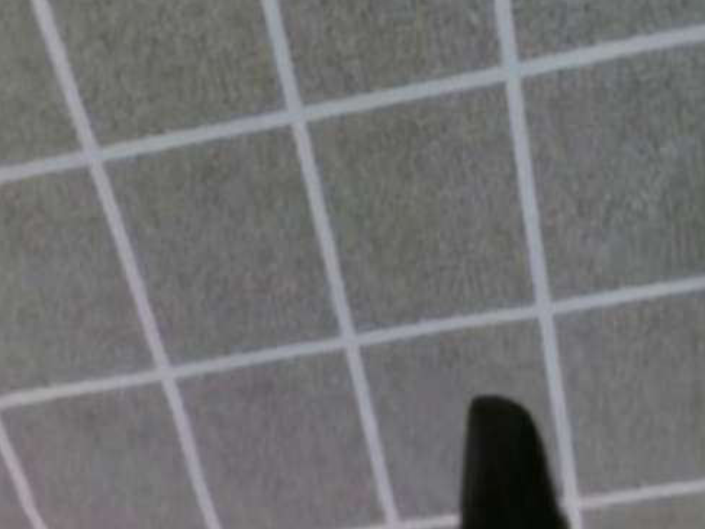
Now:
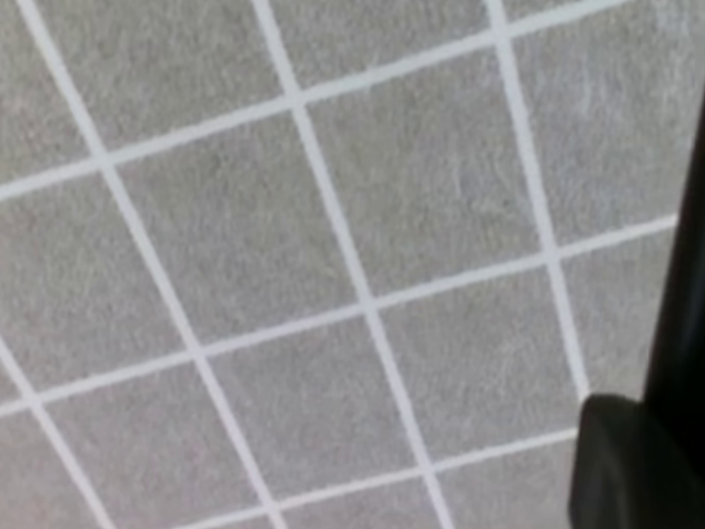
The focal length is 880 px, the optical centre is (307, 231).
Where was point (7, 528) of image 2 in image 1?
[31, 337]
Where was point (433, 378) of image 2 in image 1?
[571, 185]
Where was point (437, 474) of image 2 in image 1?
[553, 321]
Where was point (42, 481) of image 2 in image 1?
[83, 277]
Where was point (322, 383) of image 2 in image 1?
[438, 176]
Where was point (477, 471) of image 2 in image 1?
[602, 323]
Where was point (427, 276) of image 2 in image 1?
[590, 37]
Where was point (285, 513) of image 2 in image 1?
[362, 355]
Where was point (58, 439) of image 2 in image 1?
[112, 220]
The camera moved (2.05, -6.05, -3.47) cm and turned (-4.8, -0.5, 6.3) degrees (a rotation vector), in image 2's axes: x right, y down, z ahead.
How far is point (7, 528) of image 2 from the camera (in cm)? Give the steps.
Same point in image 1: (31, 337)
Lens distortion: small
With the camera's turn undone = (31, 337) rotated by (4.8, 0.5, -6.3) degrees = (51, 292)
Shift in y = 292 − 528 = -236 px
Pixels from centre = 292 − 231 = 61 px
Depth = (focal length × move down − pixels from centre × move ahead) / shift = (880 × (-6.05) − 61 × (-3.47)) / (-236) = (-5324 − (-211.67)) / (-236) = -5112.33 / (-236) = 21.7 cm
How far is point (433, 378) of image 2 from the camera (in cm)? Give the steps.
Same point in image 1: (571, 185)
Lens distortion: small
With the camera's turn undone = (571, 185) rotated by (4.8, 0.5, -6.3) degrees = (571, 81)
Shift in y = 81 − 378 = -297 px
Pixels from centre = 81 − 231 = -150 px
Depth = (focal length × move down − pixels from centre × move ahead) / shift = (880 × (-6.05) − (-150) × (-3.47)) / (-297) = (-5324 − 520.5) / (-297) = -5844.5 / (-297) = 19.7 cm
